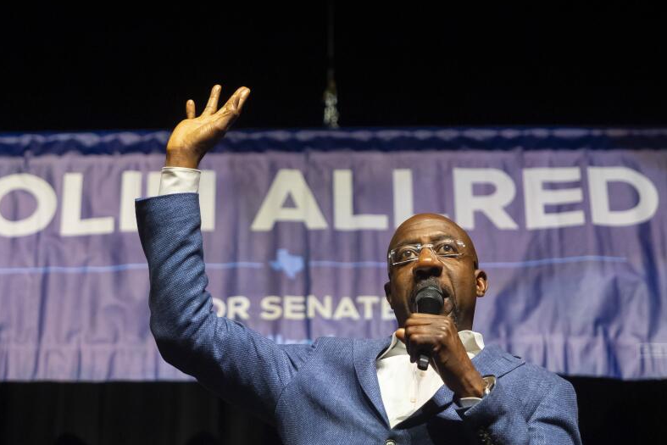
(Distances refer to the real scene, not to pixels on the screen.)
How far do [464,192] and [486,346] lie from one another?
148 cm

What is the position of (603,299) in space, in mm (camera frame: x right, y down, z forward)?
(778, 222, 3381)

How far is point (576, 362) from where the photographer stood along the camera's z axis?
3.30 meters

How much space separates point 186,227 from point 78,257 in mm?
1583

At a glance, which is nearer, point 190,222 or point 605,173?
point 190,222

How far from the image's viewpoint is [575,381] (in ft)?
11.9

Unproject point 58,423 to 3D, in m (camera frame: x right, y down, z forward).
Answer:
(-0.86, 0.63, 3.60)

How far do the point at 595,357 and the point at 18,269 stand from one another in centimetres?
171

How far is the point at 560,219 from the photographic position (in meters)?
3.51

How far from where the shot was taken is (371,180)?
3559mm

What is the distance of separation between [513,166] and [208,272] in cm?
98

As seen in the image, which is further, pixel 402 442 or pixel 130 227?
pixel 130 227

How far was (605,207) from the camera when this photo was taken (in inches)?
138

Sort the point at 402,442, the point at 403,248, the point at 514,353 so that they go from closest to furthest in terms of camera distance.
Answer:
the point at 402,442, the point at 403,248, the point at 514,353

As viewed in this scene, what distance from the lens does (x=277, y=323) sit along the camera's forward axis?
3.37m

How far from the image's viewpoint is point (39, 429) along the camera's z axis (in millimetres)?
3589

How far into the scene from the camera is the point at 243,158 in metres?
3.59

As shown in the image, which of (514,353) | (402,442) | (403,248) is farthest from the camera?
(514,353)

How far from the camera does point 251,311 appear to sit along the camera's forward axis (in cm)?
339

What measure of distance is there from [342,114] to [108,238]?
981 mm

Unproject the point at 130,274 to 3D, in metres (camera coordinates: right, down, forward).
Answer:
(-0.61, 0.15, 3.46)

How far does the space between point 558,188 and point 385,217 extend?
0.53 meters

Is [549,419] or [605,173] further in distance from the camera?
[605,173]
